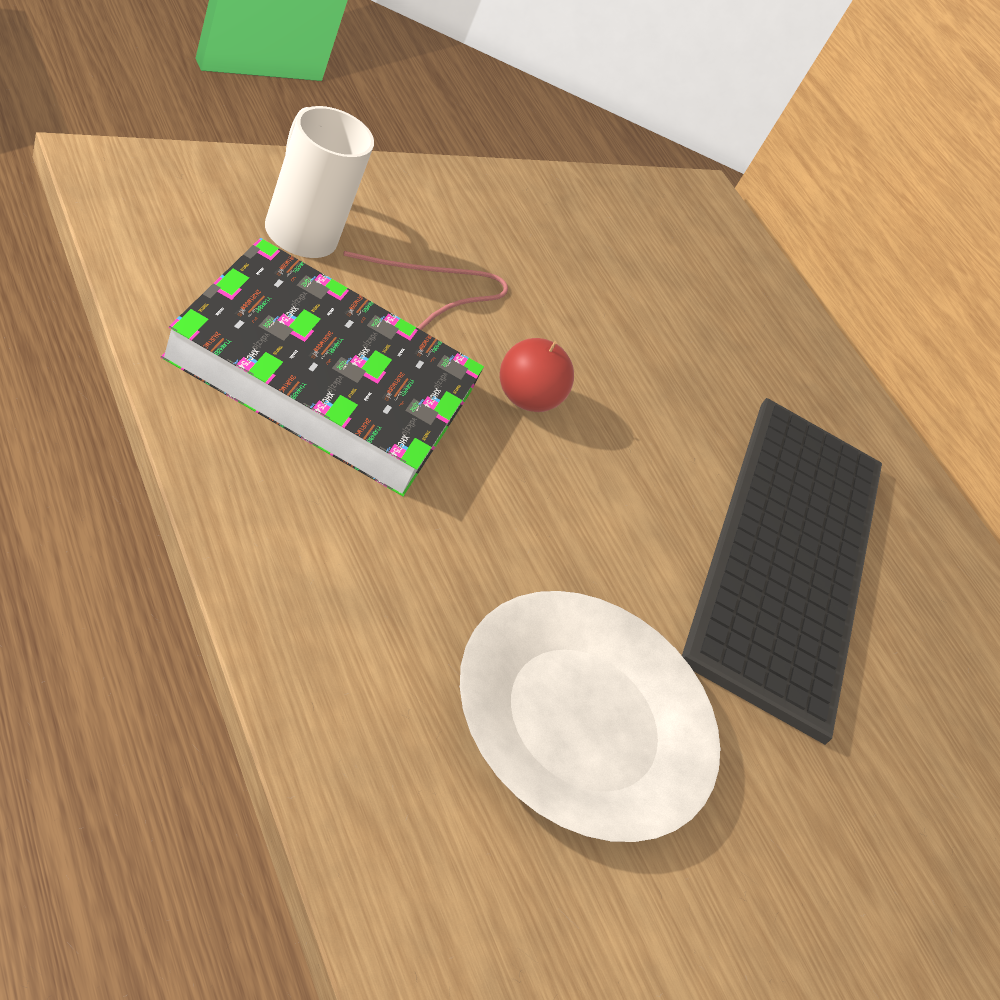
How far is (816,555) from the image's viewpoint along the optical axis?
43.59 inches

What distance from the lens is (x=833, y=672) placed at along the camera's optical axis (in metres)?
1.018

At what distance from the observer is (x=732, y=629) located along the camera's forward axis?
39.65 inches

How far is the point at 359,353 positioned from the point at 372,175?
0.299 metres

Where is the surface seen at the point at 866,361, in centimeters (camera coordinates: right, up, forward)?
(41.2, 15.6, 142.9)

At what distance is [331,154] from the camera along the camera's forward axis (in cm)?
104.7

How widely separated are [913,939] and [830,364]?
63.2 cm

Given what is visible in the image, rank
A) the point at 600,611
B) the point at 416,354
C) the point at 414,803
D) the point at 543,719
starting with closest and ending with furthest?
the point at 414,803 → the point at 543,719 → the point at 600,611 → the point at 416,354

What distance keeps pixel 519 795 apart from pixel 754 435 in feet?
1.611

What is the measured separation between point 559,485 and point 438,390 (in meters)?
0.130

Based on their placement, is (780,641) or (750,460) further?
(750,460)

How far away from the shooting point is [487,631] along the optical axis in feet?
2.991

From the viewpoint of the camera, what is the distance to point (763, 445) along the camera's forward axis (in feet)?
3.853

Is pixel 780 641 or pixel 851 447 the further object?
pixel 851 447

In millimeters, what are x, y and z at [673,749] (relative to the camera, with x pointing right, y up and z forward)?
(125, -180, 917)

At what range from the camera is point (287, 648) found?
85.8cm

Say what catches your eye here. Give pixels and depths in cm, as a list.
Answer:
- plate (589, 716): 91.3 cm
- keyboard (787, 572): 107.7 cm

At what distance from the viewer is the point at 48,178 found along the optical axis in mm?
1079
